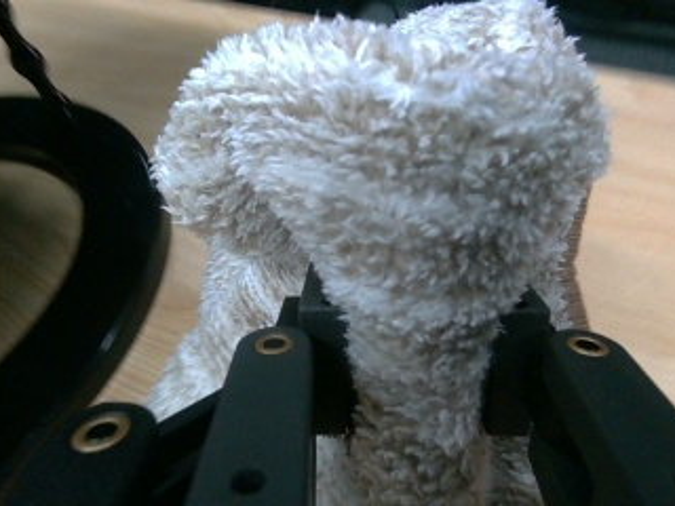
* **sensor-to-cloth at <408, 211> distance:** 7.2 cm
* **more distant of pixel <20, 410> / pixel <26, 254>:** Pixel <26, 254>
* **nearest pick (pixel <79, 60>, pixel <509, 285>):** Pixel <509, 285>
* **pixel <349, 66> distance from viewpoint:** 7.6 cm
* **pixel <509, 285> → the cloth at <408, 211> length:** 2.2 cm
